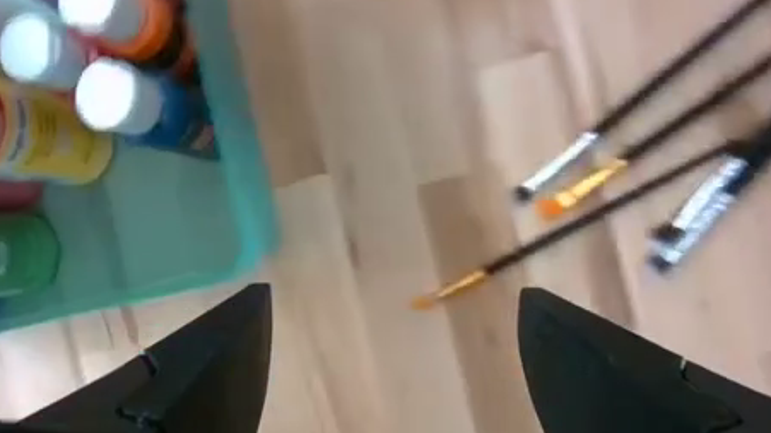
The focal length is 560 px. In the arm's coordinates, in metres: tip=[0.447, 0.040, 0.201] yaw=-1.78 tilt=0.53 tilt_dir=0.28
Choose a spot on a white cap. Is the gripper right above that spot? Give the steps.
White cap: at (117, 94)
Going straight down, the gripper lands at: (464, 303)
Offset right in the image ≈ -0.124 m
Offset up in the image ≈ 0.083 m
Image right, in the arm's axes = (cos(yaw), sin(yaw)) = (cos(-1.78), sin(-1.78)) = (-0.208, -0.978)
Image up, in the arm's axes = (-sin(yaw), cos(yaw)) = (0.978, -0.208)
Move = offset right · image right + offset up · image up = -0.124 · (-0.208, -0.978) + 0.083 · (0.978, -0.208) = (0.107, 0.104) m
New position = tip + move = (0.447, 0.040) + (0.107, 0.104) = (0.554, 0.144) m
Length of the move = √(0.107² + 0.104²) = 0.149 m
Lined up (within 0.02 m)? 0.149 ≥ 0.02, so no
